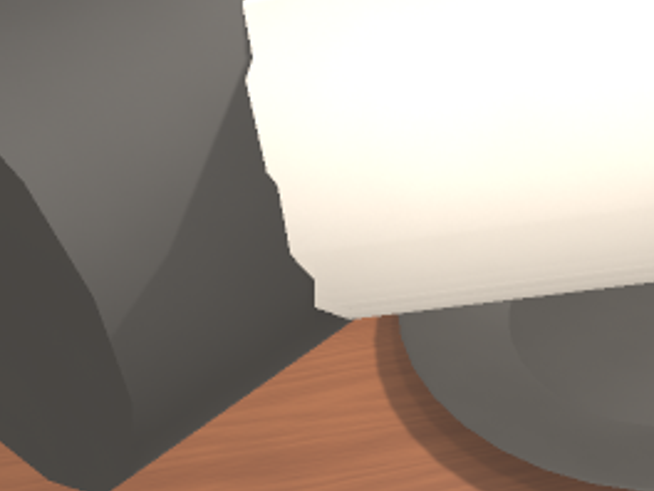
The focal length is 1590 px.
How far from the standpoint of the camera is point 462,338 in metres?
0.742

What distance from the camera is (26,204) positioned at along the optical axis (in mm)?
286

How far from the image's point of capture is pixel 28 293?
1.004 feet

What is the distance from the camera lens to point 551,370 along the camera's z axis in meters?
0.731

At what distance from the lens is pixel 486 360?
2.402 feet
